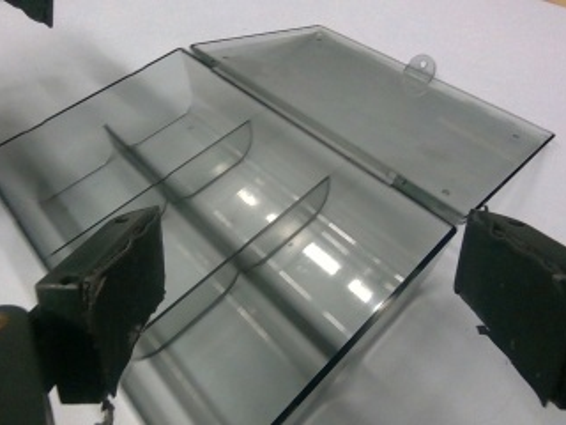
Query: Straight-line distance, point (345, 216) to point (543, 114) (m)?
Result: 0.151 m
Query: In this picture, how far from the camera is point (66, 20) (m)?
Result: Close to 0.342 m.
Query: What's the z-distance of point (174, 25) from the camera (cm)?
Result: Roughly 32.7 cm.
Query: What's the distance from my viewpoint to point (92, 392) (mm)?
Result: Around 65 mm.
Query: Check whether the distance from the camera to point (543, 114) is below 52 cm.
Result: yes
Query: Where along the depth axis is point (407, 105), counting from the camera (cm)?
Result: It's 25.3 cm away.
